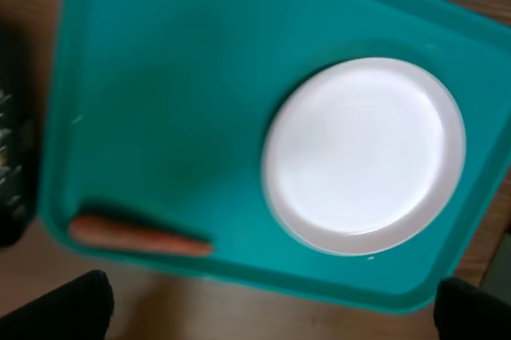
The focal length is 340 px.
- Determine whether the round white plate @ (x=363, y=162) is narrower than 400 millimeters. Return a boolean.
- true
- Estimate depth: the round white plate @ (x=363, y=162).
- 326 millimeters
